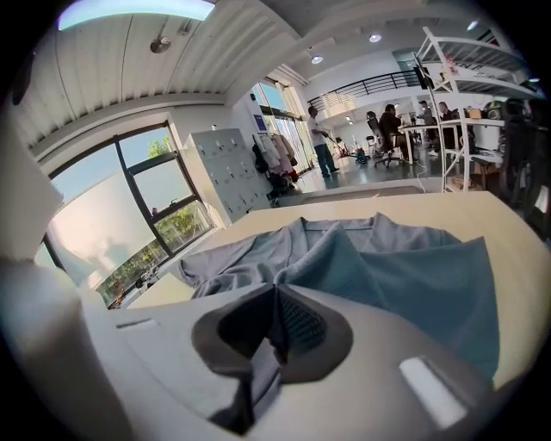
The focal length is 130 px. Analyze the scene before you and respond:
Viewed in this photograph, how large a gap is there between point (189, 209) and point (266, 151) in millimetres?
1971

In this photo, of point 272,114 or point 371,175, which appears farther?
point 272,114

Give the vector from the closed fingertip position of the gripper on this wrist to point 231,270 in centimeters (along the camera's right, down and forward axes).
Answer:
(-9.4, 5.6, 16.2)

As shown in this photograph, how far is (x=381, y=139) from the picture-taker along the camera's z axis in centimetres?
188.1

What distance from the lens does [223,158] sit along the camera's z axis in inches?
69.13

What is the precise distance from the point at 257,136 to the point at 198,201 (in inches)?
73.68

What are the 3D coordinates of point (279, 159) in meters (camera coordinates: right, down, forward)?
(0.064, -1.427, 2.848)

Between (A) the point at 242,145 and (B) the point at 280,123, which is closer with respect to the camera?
(A) the point at 242,145

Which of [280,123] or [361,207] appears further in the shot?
[280,123]

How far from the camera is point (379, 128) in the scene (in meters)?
1.798

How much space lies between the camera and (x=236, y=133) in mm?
1917

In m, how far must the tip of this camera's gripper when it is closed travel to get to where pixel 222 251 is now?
0.331

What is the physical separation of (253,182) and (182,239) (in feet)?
5.240

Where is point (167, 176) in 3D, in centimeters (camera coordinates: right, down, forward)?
(-181.6, -74.8, 171.6)

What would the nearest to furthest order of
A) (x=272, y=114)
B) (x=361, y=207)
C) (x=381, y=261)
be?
1. (x=381, y=261)
2. (x=361, y=207)
3. (x=272, y=114)

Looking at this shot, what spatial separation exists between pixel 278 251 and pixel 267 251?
28mm

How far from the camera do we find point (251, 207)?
2.153 meters

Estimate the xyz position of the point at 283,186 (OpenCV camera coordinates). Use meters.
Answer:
(0.167, -0.819, 3.003)

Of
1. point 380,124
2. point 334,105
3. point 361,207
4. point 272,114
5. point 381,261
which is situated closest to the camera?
point 381,261

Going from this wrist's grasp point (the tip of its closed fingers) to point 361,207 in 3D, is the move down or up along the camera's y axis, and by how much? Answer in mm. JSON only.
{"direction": "up", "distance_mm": 92}

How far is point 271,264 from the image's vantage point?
237 millimetres

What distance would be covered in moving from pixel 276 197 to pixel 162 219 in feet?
7.402

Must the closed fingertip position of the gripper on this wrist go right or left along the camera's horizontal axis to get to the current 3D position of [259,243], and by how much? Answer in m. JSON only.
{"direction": "left", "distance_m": 0.038}

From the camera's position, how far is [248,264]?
0.854 ft

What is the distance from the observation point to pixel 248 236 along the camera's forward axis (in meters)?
0.431

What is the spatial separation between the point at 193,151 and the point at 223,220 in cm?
112.4

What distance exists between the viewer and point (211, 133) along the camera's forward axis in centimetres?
158.3
